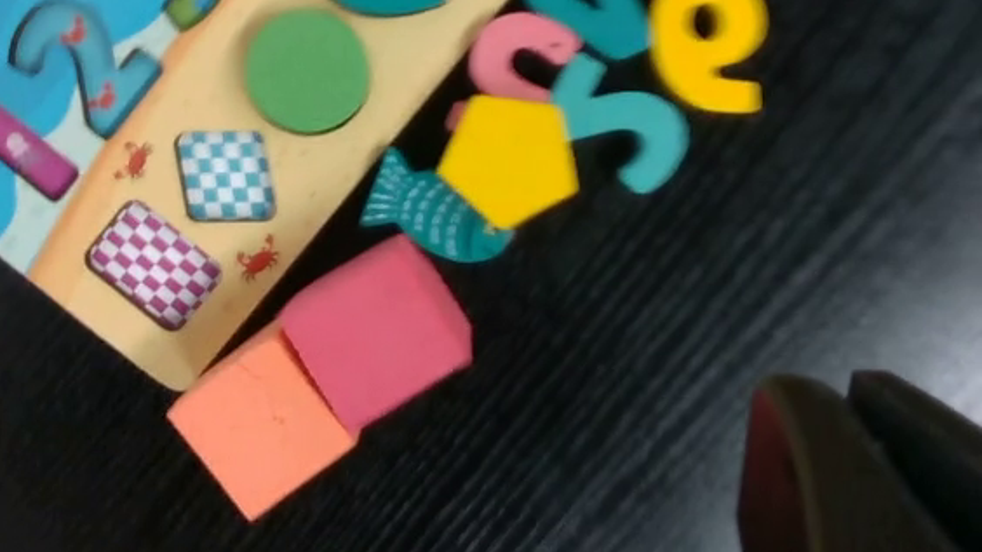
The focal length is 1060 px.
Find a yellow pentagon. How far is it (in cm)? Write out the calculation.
Location: (507, 161)
Edge pixels: (465, 110), (561, 201)
Apparent span = √((561 − 465)² + (201 − 110)²) = 132 px
Actual span ≈ 3.4 cm
Depth = focal length × actual span ÷ apparent span = 1060 × 3.4 ÷ 132 = 27.3 cm
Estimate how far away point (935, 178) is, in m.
0.283
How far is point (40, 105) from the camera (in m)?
0.303
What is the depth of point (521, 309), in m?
0.292
